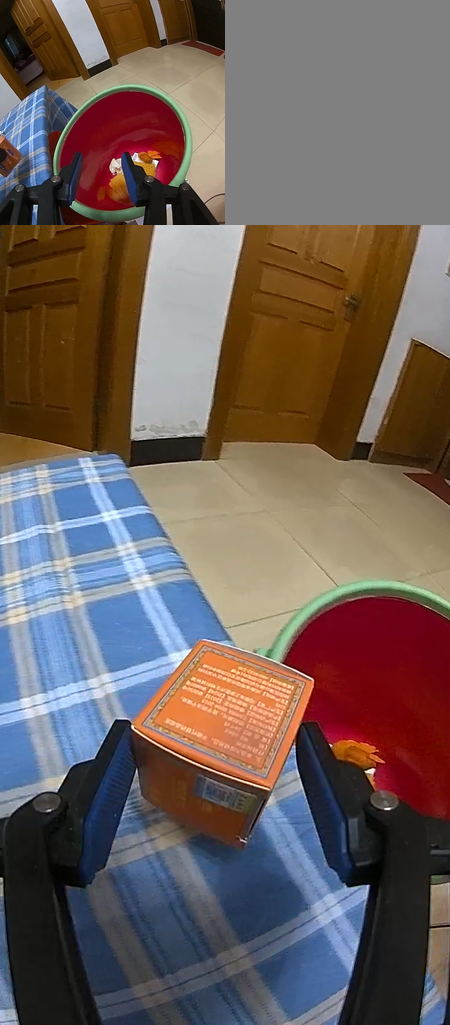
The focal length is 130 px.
> Give me the depth of the green-rimmed red bin near (188, 133). (in mm) Reply in plain English.
151 millimeters or so.
> Point (168, 49) nearer to the lens than point (118, 78)?
No
> What's the distance from my viewpoint to point (141, 129), in mm? Reply in plain English.
It's roughly 334 millimeters from the lens.
> Can you tell how far point (5, 74) is from the camera, in mm? Reply in plain English.
About 1087 millimeters from the camera.
